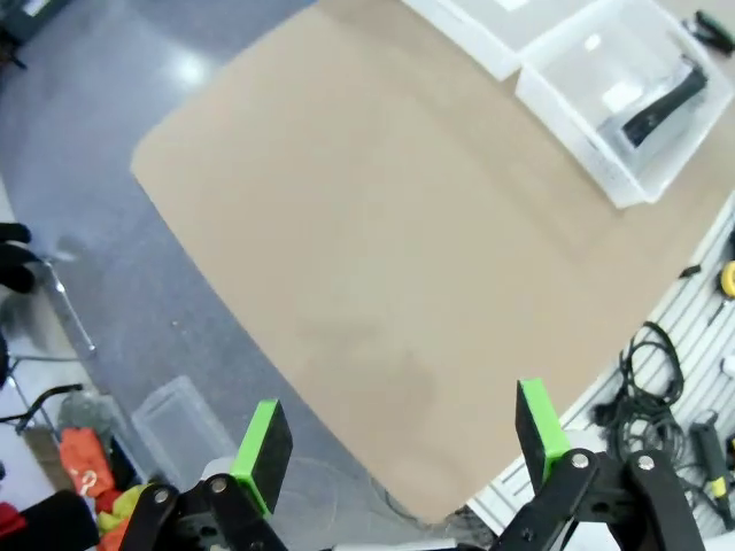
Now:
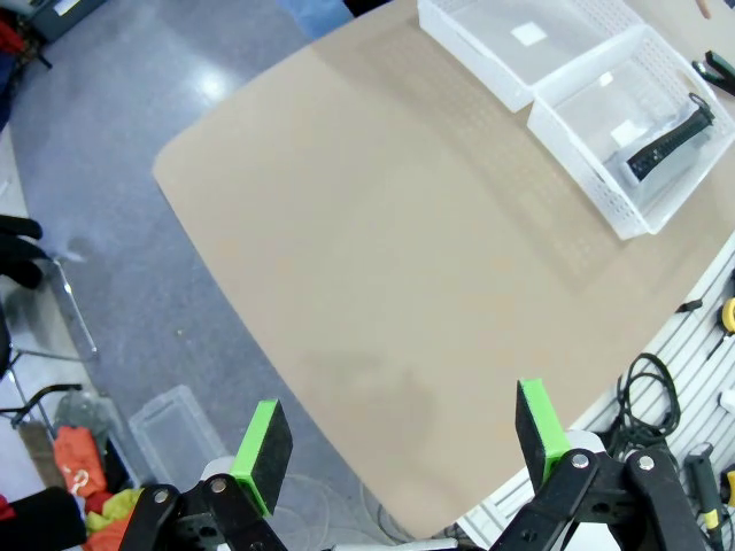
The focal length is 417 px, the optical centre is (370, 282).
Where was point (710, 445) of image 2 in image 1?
[714, 413]
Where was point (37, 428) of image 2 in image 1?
[41, 433]
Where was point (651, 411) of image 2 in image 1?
[655, 380]
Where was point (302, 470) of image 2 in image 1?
[307, 453]
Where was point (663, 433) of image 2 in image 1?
[667, 402]
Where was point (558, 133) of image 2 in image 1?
[548, 101]
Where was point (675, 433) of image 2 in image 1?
[680, 401]
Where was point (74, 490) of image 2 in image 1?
[83, 491]
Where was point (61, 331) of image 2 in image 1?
[58, 332]
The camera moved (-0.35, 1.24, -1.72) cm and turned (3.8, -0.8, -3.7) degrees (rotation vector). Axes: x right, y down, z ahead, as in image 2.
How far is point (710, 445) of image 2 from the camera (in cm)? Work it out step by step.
Match in image 1: (714, 413)
Lens distortion: too large to triangulate
Depth by eye ≈ 49.4 cm
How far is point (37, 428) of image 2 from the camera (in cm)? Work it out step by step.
Match in image 1: (41, 433)
Lens distortion: too large to triangulate
Depth by eye ≈ 122.8 cm
